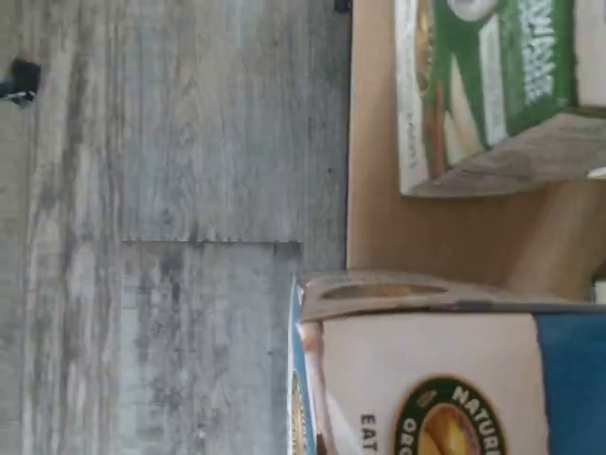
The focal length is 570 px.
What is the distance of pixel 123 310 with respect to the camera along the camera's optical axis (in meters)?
0.415

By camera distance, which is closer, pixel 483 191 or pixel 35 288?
pixel 483 191

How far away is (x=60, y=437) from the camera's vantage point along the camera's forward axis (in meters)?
0.412

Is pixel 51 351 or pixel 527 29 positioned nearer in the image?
pixel 527 29

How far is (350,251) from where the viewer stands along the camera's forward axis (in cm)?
34.0

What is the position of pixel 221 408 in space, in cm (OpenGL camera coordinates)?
(-6.5, -12.2, -41.2)

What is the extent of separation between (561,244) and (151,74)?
0.999 ft

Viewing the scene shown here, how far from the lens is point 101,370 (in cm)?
41.3

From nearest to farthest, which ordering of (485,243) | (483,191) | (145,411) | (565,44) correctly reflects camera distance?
(565,44), (483,191), (485,243), (145,411)

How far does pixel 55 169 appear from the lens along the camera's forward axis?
0.420 m

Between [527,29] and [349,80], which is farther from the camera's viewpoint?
[349,80]

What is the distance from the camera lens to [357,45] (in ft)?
1.124

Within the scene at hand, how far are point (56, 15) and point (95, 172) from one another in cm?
12.1

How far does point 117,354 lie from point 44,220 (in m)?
0.111

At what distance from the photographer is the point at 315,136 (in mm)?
420

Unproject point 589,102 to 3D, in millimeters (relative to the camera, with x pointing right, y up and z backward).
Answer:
(66, 32, -137)

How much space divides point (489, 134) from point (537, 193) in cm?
17.3

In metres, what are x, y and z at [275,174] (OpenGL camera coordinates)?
(-0.027, 0.046, -0.419)

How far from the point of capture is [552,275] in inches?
13.24

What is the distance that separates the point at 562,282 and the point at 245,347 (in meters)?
0.216

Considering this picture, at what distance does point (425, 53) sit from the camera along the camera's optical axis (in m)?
0.254

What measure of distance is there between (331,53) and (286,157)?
0.276 ft

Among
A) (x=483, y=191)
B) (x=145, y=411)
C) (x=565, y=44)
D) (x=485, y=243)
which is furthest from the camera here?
(x=145, y=411)
